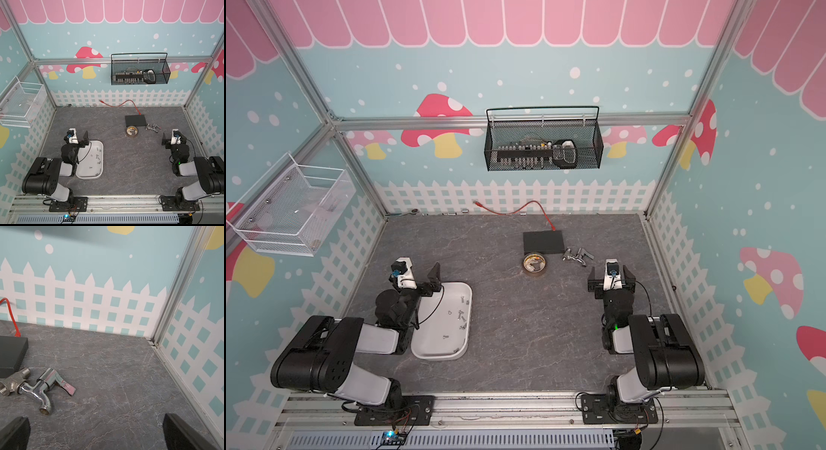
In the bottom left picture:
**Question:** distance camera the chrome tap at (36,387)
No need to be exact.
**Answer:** 10 inches

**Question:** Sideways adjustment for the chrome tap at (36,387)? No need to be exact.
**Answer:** left: 4 inches

